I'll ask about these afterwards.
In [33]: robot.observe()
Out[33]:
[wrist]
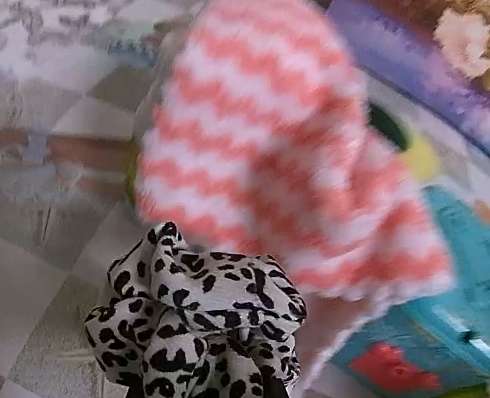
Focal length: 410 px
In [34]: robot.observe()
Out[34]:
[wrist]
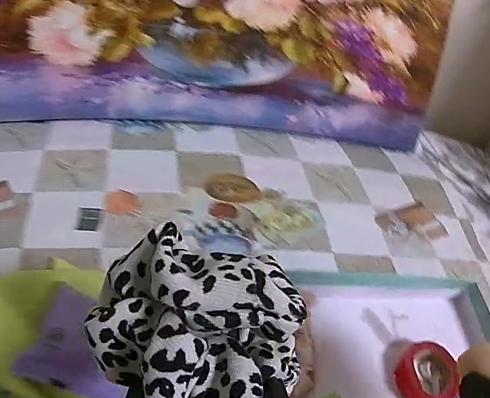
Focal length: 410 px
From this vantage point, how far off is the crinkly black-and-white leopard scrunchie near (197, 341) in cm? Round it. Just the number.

10

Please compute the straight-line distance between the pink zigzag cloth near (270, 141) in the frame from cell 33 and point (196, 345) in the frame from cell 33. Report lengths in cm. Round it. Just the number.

9

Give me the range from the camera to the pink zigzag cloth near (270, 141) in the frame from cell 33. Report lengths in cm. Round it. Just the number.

16

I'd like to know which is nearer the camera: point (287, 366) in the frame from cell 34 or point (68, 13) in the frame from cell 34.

point (287, 366) in the frame from cell 34

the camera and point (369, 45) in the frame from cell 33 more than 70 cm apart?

No

